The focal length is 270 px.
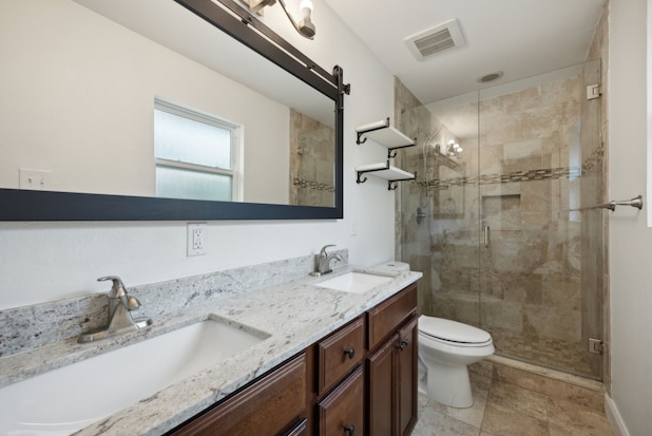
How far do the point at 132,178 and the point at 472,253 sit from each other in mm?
2751

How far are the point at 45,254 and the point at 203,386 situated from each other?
0.55 m

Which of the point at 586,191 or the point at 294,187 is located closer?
the point at 294,187

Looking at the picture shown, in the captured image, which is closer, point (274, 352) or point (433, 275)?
point (274, 352)

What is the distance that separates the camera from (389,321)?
1.22m

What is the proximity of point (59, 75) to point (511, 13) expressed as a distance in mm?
2322

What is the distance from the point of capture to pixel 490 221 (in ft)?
8.43

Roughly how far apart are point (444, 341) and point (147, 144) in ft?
6.36

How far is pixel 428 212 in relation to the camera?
2.79 m

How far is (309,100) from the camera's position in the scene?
4.88 ft

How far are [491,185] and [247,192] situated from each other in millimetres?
2389

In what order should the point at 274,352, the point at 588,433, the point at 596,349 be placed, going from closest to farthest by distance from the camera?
1. the point at 274,352
2. the point at 588,433
3. the point at 596,349

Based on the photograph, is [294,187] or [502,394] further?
[502,394]

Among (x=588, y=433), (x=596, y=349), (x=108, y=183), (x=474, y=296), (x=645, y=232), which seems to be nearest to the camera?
(x=108, y=183)

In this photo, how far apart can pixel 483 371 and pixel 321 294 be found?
189cm

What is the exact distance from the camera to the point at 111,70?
30.0 inches

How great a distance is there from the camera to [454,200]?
272 centimetres

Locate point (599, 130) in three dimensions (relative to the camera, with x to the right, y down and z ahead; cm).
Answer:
(181, -58, 181)

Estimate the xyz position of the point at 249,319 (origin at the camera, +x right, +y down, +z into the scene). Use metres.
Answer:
(-0.23, 0.31, 0.82)

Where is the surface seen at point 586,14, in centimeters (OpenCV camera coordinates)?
(165, -129, 174)

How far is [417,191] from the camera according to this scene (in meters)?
2.71

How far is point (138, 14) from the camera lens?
834mm

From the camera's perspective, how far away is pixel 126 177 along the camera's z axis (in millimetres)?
794
